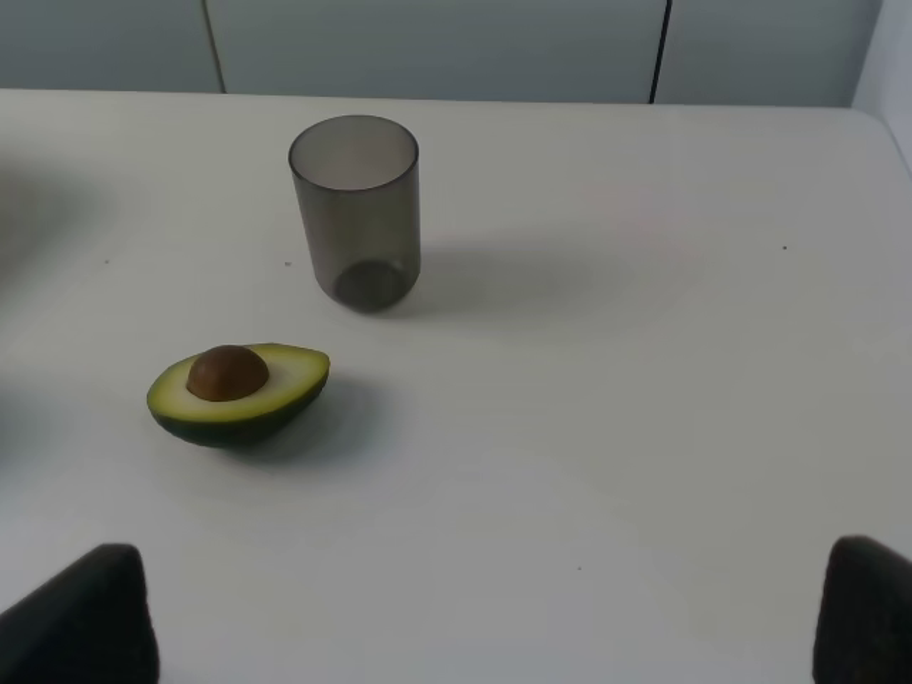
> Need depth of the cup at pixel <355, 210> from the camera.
17.4 in
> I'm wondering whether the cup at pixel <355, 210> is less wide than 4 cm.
no
